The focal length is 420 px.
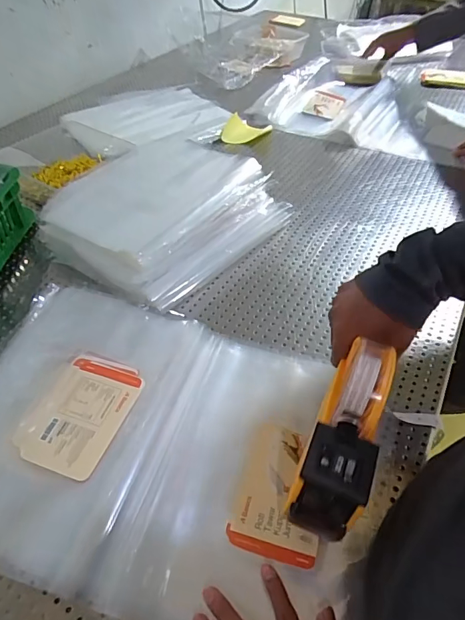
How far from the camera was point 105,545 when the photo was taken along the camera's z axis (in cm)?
39.4

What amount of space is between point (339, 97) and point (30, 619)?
1215mm

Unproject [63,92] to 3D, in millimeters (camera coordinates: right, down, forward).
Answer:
(-423, -545, 1052)

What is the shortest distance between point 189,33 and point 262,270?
935mm

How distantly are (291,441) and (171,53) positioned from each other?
3.840ft

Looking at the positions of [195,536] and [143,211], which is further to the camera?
[143,211]

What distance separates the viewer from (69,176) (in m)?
0.80

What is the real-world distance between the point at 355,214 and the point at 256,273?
263 mm

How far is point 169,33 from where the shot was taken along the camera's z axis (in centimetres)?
116.4

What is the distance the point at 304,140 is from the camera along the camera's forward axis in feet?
3.25

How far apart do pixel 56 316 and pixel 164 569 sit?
33.8 centimetres

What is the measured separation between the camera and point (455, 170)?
91.1 cm

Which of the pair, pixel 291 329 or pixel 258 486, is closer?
pixel 258 486

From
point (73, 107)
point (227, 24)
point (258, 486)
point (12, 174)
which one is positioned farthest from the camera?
point (227, 24)

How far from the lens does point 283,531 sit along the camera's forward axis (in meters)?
0.41

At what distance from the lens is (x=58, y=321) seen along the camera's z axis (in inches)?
21.94

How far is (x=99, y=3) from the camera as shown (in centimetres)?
102.6

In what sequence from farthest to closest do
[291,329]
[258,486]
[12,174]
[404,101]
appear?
[404,101]
[12,174]
[291,329]
[258,486]

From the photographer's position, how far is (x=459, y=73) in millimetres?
1292

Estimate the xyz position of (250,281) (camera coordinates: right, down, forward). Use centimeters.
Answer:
(2.7, -4.4, 64.8)

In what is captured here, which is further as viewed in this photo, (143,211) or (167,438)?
(143,211)

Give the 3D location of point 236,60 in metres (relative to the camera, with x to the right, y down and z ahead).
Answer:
(0.012, -0.715, 1.203)

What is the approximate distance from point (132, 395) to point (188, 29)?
1.16 meters
